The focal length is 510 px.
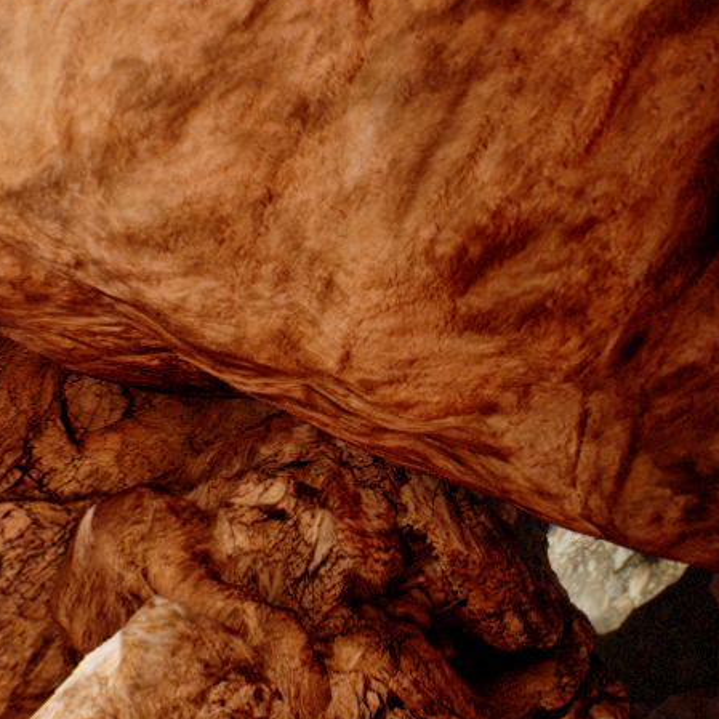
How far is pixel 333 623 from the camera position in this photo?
11834 mm

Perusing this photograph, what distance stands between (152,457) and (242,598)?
7.18m

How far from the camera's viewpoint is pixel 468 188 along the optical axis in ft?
17.8

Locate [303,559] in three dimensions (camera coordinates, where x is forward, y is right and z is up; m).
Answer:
(12.71, -1.31, -4.67)

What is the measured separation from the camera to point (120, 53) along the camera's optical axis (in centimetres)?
548

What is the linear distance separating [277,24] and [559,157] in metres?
3.46

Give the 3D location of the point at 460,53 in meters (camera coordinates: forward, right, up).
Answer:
(5.40, 1.13, 3.43)

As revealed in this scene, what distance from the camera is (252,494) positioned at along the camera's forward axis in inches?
539

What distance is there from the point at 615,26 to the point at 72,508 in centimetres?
1722

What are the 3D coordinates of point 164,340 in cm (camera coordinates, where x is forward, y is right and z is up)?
(970, -364, 41)

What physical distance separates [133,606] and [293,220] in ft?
33.1

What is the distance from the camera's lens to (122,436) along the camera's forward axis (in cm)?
1715

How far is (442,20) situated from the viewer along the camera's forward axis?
17.4 feet

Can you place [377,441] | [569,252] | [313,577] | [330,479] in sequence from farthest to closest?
[330,479]
[313,577]
[377,441]
[569,252]

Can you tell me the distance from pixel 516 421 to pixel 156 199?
592 cm

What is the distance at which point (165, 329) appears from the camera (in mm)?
8397

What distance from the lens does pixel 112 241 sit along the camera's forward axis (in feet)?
21.6

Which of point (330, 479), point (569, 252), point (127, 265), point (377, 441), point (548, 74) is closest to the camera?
point (548, 74)

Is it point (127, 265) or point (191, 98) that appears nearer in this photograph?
point (191, 98)

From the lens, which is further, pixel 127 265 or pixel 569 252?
pixel 127 265

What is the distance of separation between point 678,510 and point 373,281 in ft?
20.2

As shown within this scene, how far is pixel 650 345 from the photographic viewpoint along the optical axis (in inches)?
268

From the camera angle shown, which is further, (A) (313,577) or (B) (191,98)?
(A) (313,577)
